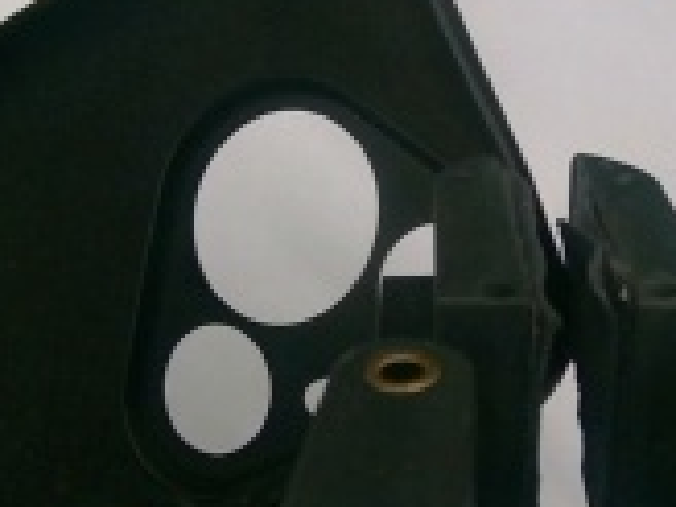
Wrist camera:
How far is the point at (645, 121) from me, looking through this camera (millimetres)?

318 millimetres

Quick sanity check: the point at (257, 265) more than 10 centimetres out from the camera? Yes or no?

Yes

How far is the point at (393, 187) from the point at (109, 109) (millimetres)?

36 millimetres

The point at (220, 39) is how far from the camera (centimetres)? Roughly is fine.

10 centimetres

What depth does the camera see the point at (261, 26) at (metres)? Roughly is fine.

0.10 metres

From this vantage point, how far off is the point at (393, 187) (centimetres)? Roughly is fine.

10 centimetres

